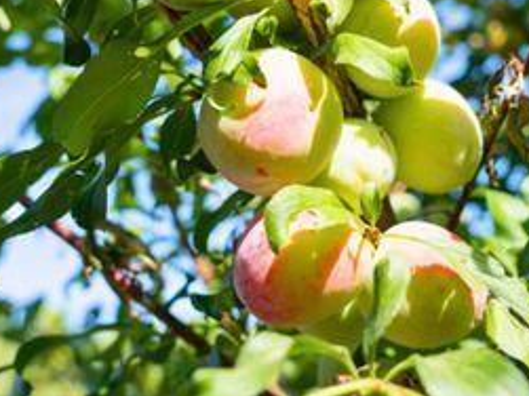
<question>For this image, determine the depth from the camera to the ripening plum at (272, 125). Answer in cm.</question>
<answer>55 cm</answer>
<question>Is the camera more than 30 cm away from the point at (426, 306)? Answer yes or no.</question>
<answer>yes</answer>
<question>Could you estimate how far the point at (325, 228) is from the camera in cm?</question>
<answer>55 cm</answer>
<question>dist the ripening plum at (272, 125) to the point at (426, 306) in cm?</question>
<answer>8 cm</answer>
